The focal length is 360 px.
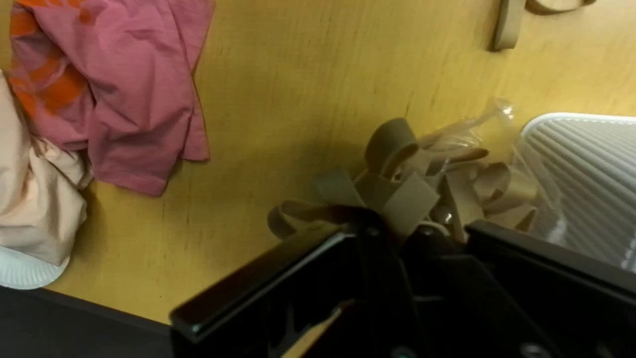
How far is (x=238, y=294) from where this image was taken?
9.3 centimetres

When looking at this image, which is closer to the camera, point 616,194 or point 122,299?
point 616,194

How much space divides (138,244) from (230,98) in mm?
226

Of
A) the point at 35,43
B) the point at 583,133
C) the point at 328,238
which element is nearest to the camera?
the point at 328,238

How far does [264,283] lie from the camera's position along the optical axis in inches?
3.85

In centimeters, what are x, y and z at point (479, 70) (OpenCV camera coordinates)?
(13.9, -9.3, 31.1)

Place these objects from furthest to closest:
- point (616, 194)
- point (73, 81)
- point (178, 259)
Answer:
point (178, 259) → point (73, 81) → point (616, 194)

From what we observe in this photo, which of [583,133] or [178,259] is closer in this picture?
[583,133]

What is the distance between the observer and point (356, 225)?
0.131 meters

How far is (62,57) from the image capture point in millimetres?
320

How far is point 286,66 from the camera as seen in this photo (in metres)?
0.343

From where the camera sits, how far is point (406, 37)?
0.314m

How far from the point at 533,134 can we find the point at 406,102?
4.22 inches

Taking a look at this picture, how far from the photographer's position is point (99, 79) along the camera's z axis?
12.70 inches

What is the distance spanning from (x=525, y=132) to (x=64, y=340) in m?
0.594

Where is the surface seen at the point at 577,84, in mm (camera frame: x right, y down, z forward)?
(214, -78, 300)

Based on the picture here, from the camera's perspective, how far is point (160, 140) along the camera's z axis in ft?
1.221

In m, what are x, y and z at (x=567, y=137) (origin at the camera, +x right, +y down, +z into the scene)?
(0.182, -0.030, 0.265)

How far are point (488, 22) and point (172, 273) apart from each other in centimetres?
43.3

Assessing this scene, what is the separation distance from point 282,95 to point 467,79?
0.167 m

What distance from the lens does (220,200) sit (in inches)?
15.99

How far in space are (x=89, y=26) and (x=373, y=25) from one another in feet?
0.809

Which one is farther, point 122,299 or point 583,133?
point 122,299
